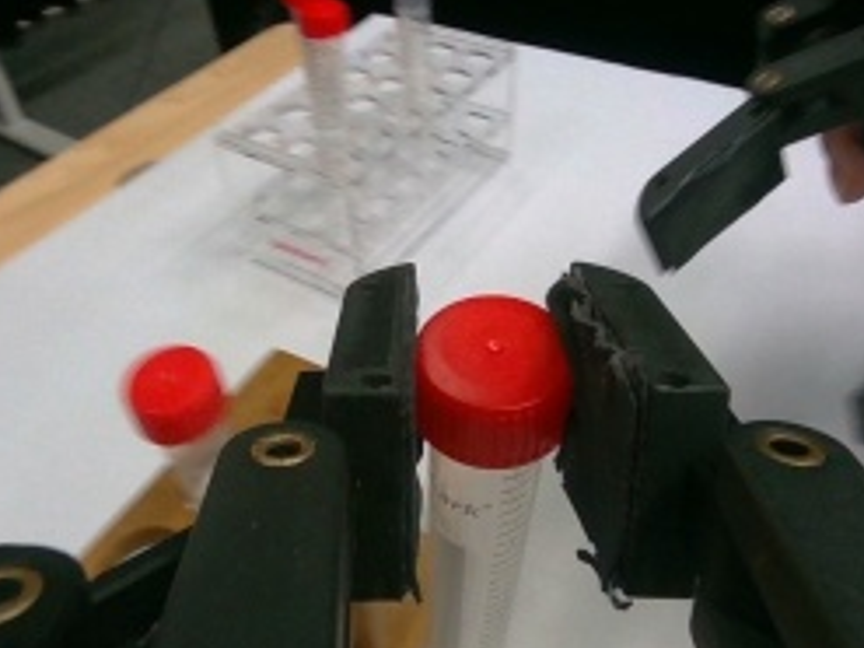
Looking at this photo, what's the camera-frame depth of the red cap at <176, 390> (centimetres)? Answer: 16
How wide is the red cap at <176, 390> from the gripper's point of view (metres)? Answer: 0.02
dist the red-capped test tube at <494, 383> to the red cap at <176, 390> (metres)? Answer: 0.10
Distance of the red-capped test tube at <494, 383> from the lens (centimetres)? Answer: 8
